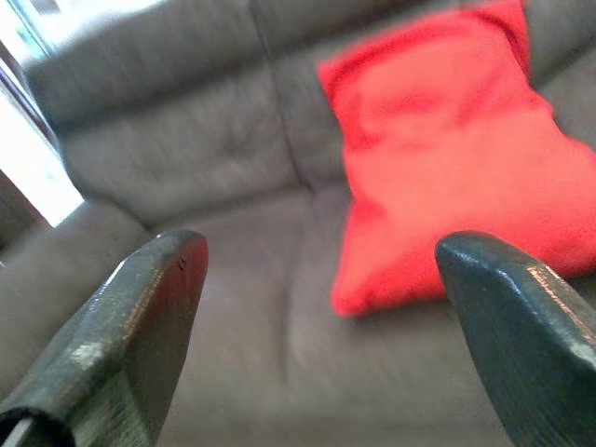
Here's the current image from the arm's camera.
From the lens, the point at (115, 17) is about 86.2 centimetres away.
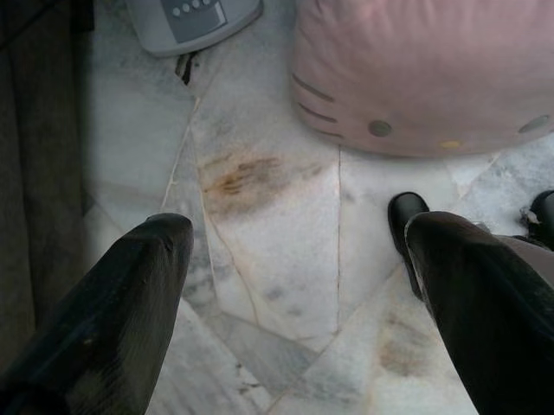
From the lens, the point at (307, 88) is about 46.6 centimetres away.
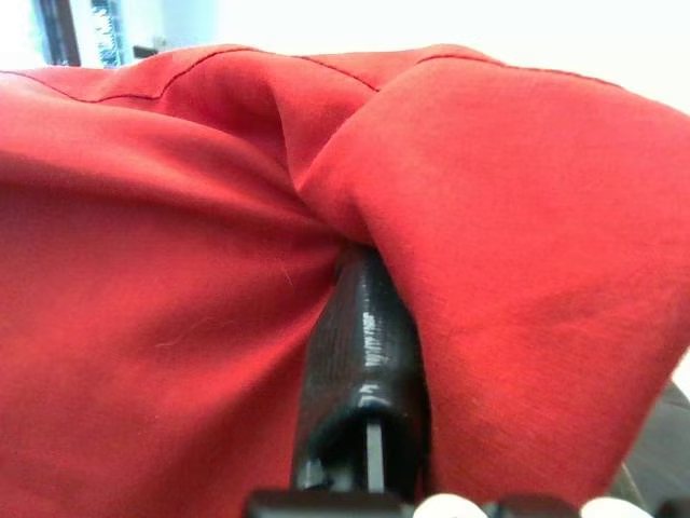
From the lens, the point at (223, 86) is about 9.4 centimetres away.
